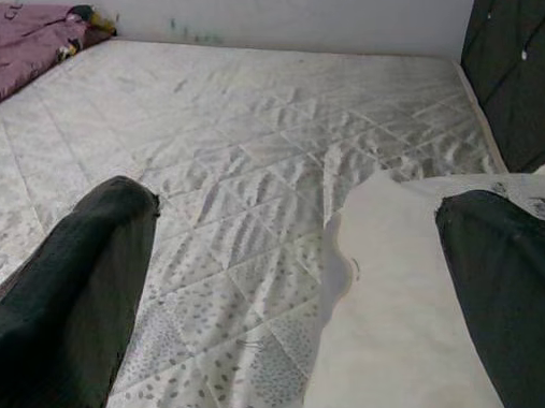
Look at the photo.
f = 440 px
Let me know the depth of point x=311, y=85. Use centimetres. 107.5 centimetres.
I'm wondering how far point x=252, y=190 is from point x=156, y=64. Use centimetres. 64.1 centimetres.
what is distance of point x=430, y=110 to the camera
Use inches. 37.9 inches.
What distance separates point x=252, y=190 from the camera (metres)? 0.749 metres.
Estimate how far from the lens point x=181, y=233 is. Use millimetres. 664 millimetres.
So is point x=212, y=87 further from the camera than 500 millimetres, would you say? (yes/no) Yes.
